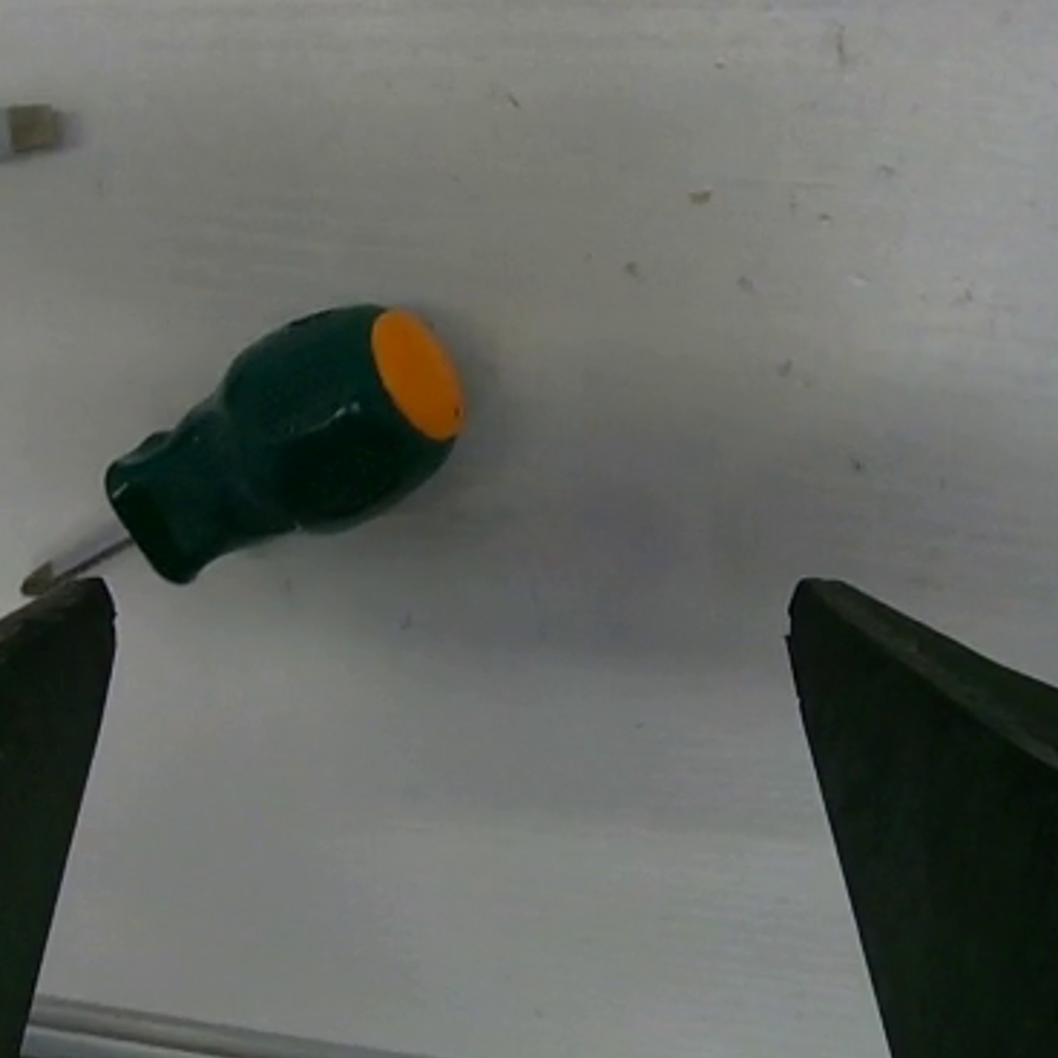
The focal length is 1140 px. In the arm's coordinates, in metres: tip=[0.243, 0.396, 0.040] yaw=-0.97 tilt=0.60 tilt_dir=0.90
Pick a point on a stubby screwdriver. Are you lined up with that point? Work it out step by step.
Stubby screwdriver: pixel (297, 441)
Spot straight below the gripper: (505, 500)
Offset right in the picture: about -0.026 m
Offset up in the picture: about 0.018 m
Picture right, in the arm's axes = (cos(yaw), sin(yaw)) = (cos(-0.97), sin(-0.97)) = (0.565, -0.825)
Picture up, in the arm's axes = (-sin(yaw), cos(yaw)) = (0.825, 0.565)
Move = offset right * picture right + offset up * picture up = -0.026 * (0.565, -0.825) + 0.018 * (0.825, 0.565) = (0.000, 0.032) m
Goal = tip + move = (0.243, 0.396) + (0.000, 0.032) = (0.243, 0.428) m
Length of the move = sqrt(0.000^2 + 0.032^2) = 0.032 m
Lined up (within 0.02 m)? 0.032 >= 0.02, so no
